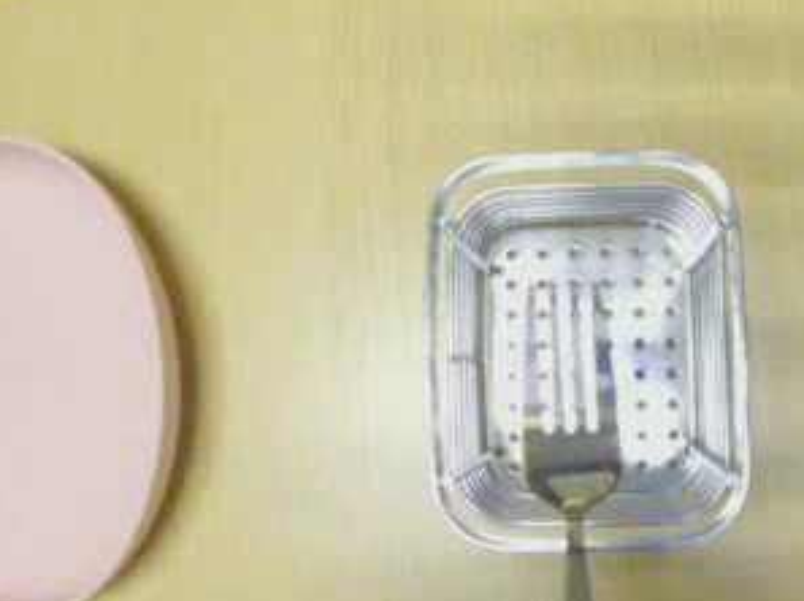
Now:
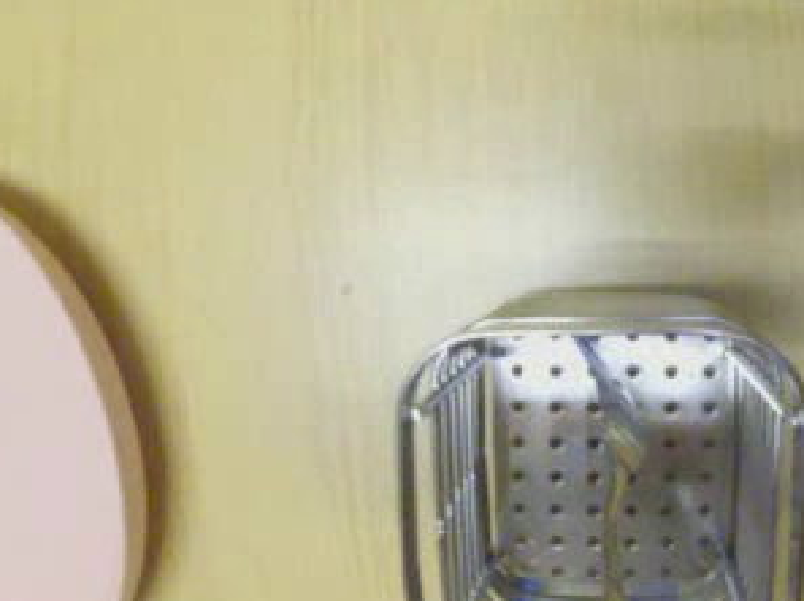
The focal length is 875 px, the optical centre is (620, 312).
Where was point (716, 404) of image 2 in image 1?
[676, 312]
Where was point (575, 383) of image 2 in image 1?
[561, 299]
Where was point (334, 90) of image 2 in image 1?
[365, 78]
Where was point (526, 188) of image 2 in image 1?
[520, 149]
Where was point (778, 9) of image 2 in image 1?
[715, 13]
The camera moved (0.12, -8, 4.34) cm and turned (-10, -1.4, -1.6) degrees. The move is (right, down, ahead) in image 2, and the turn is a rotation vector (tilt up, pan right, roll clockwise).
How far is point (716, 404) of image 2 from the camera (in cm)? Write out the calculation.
In image 1: (676, 312)
Lens distortion: too large to triangulate
Depth ≈ 25.3 cm
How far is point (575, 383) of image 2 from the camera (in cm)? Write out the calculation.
In image 1: (561, 299)
Lens distortion: too large to triangulate
Depth ≈ 24.8 cm
